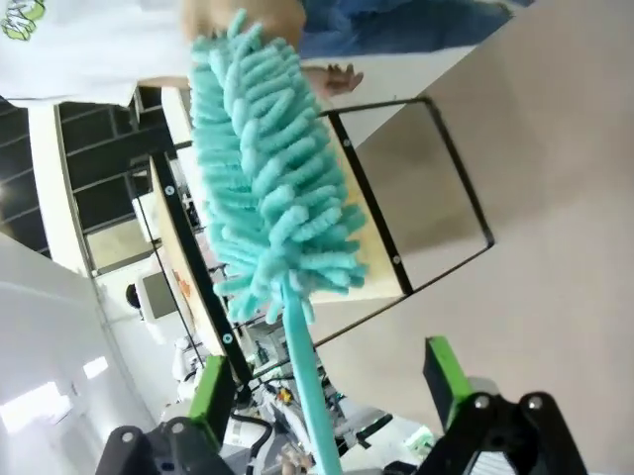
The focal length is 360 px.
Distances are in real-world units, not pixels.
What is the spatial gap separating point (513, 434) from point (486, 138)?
1.342 feet

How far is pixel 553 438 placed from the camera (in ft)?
0.22

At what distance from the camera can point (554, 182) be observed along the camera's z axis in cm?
32.9

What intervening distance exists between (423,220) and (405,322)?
28.2 cm

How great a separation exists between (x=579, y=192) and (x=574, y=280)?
10.4cm

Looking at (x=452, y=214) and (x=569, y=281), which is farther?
(x=452, y=214)

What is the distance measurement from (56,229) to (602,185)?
4.47 metres

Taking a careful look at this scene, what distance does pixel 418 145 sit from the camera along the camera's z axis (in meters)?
0.54

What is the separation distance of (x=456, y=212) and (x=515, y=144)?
0.16m

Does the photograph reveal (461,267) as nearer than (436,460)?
No

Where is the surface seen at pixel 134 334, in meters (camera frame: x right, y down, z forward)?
(-2.103, 1.033, 3.894)

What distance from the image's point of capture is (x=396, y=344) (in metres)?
0.86

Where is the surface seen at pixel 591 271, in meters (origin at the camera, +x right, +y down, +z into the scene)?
(0.307, 0.025, 0.310)

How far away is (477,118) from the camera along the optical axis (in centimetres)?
40.3

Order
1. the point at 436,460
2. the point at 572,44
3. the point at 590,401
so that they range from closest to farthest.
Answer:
1. the point at 436,460
2. the point at 572,44
3. the point at 590,401

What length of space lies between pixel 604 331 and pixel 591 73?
27.6 centimetres

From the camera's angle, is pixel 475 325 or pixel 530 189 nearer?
pixel 530 189

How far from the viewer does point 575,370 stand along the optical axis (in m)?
0.36

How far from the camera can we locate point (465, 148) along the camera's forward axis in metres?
0.44

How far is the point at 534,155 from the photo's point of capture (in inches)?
13.48

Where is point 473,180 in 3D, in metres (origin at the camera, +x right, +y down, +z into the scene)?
(0.221, -0.093, 0.453)

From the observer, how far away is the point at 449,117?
45.0 centimetres

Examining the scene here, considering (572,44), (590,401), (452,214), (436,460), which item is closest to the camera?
(436,460)
